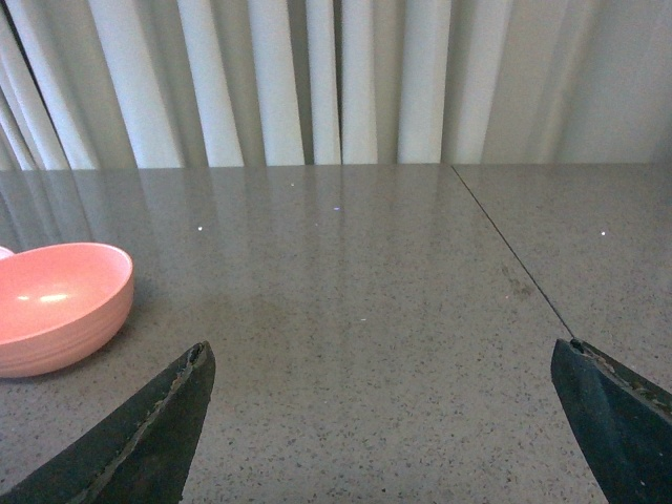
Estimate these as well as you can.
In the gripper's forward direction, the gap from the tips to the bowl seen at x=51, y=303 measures 21.5 centimeters.
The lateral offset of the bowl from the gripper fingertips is 25.6 centimeters to the left.
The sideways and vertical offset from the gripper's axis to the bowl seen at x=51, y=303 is 25.6 centimeters to the left and 14.6 centimeters down.
